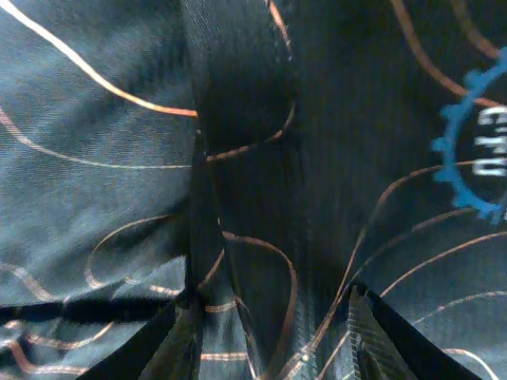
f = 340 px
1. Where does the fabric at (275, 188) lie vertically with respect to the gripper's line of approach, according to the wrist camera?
0.037 m up.
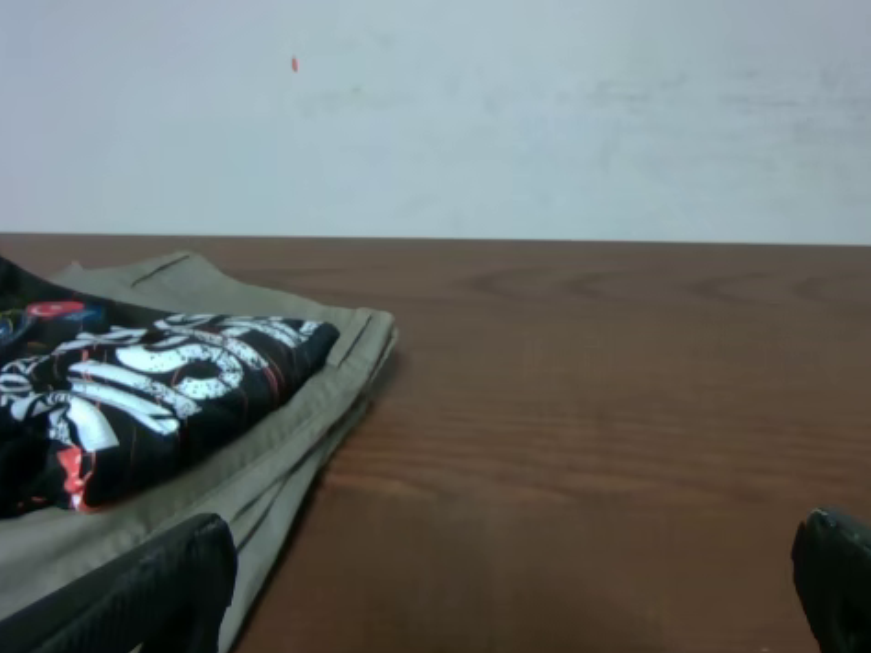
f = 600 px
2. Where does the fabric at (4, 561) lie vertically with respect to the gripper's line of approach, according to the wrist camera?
0.093 m down.
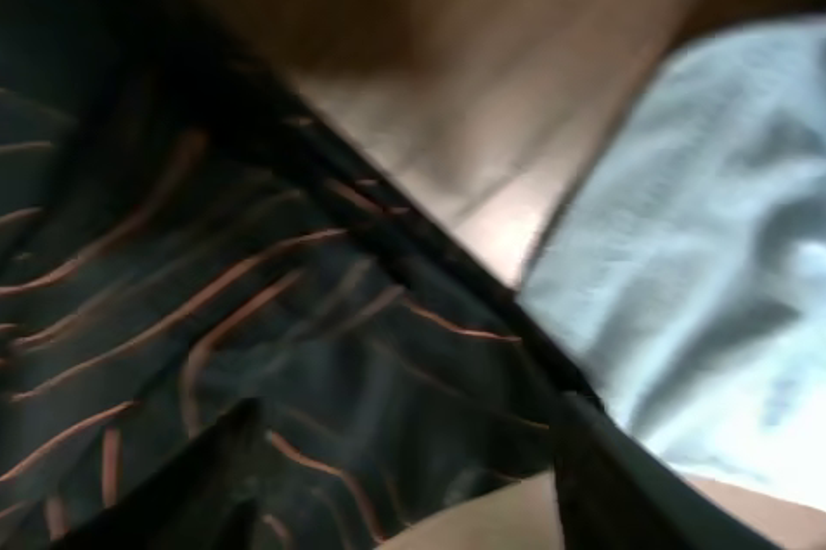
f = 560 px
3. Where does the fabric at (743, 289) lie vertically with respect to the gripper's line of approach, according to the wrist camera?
0.005 m up.
